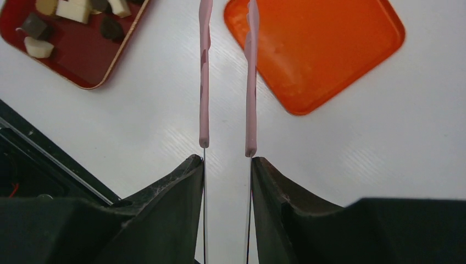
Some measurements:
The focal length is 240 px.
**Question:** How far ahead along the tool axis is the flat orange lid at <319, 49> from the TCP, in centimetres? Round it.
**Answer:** 21 centimetres

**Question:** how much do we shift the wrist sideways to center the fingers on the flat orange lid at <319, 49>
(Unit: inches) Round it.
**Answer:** 5 inches to the right

